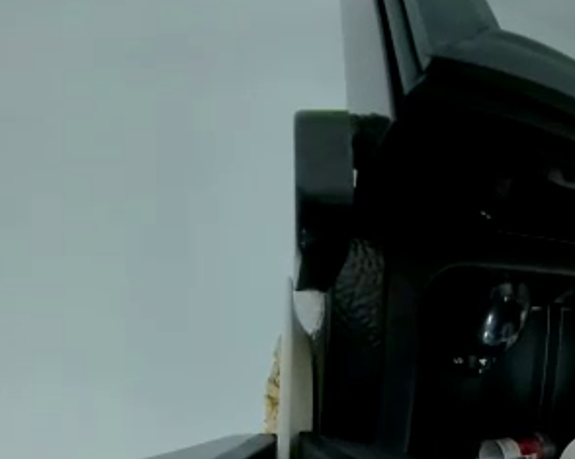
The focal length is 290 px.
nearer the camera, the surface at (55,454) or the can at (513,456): the can at (513,456)
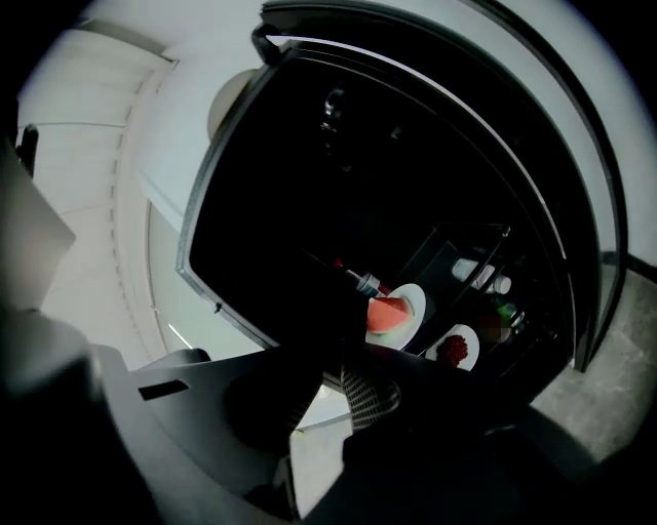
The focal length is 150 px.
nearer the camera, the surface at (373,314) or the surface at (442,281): the surface at (373,314)
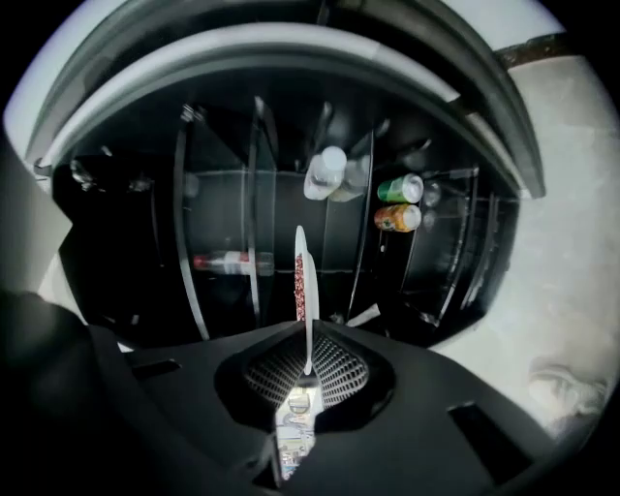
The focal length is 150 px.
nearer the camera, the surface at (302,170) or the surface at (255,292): the surface at (255,292)
